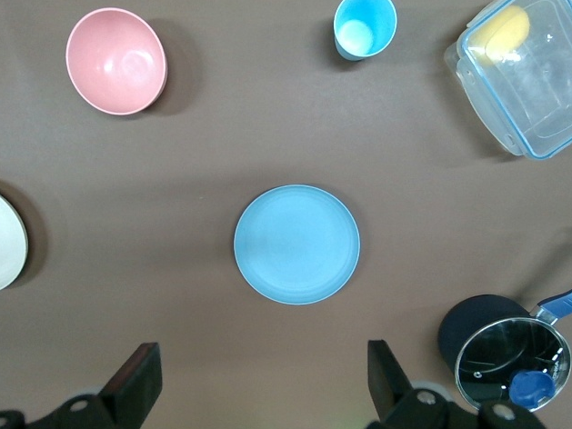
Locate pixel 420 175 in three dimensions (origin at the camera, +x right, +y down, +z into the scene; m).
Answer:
(0.211, -0.061, 0.550)

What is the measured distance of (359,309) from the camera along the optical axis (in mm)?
605

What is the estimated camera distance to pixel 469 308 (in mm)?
574

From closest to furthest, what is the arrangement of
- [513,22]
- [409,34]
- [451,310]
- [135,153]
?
[513,22] < [409,34] < [135,153] < [451,310]

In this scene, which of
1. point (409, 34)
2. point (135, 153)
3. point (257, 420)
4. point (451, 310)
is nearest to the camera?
point (409, 34)

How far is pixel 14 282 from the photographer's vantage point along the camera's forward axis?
2.016ft

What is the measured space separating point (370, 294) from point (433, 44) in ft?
1.31

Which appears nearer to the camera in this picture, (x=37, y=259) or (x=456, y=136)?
(x=456, y=136)

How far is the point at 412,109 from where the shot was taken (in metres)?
0.53

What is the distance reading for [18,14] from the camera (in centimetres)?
51.7

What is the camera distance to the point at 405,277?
589mm

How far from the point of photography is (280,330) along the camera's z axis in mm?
619

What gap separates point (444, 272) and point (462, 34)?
35.6 centimetres

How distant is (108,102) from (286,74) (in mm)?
262

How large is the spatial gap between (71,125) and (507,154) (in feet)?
2.23

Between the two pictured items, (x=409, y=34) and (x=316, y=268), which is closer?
(x=409, y=34)

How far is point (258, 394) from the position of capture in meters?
0.65

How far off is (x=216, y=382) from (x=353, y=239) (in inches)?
14.51

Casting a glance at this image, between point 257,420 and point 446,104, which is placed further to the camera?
point 257,420

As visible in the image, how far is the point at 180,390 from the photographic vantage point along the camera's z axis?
0.65 m

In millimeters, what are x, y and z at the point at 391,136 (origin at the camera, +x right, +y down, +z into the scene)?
(162, -119, 538)

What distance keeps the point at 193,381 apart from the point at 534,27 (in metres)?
0.76

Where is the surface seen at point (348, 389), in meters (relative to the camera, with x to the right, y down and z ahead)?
(0.116, 0.323, 0.642)
